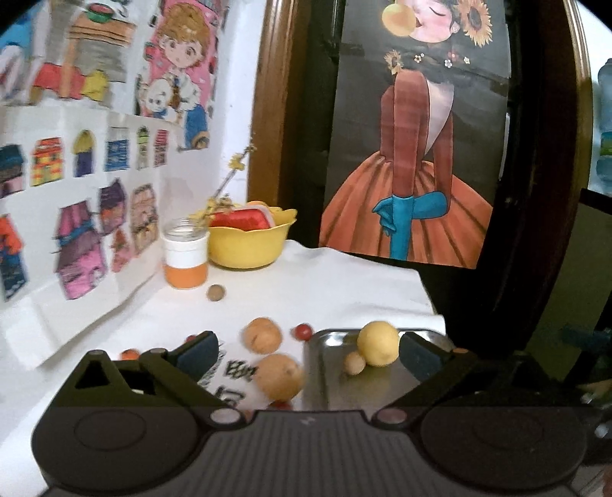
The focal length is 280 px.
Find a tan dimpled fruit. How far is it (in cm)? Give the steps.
Position in the image: (262, 335)
Endpoints: (247, 326), (278, 348)
Size in the image = sqrt((278 - 247)^2 + (348 - 326)^2) = 38 px
Actual size: about 4.6 cm
Distance from the camera = focal length * actual size / size in the image = 280 * 4.6 / 38 = 33.9 cm
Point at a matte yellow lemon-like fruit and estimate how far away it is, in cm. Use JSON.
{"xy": [379, 338], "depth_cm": 31.5}
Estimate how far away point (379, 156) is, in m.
0.808
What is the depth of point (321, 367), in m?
0.328
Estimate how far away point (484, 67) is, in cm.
64.2
